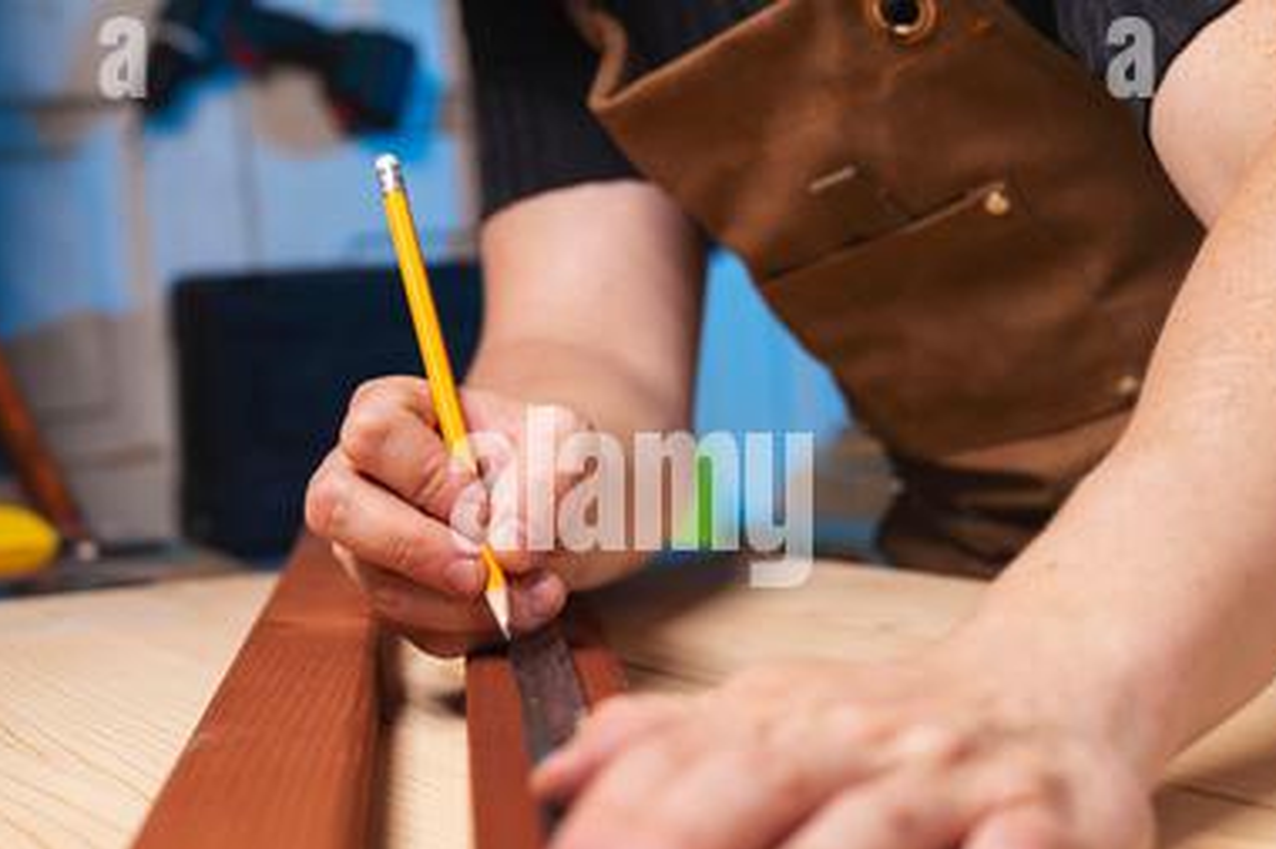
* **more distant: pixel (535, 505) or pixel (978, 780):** pixel (535, 505)
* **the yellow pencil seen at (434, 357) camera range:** 0.896 m
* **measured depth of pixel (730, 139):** 1.110 m
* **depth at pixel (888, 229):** 1.126 m
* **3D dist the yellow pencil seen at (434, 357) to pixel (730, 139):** 0.263 m
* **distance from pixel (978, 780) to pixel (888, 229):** 0.534 m
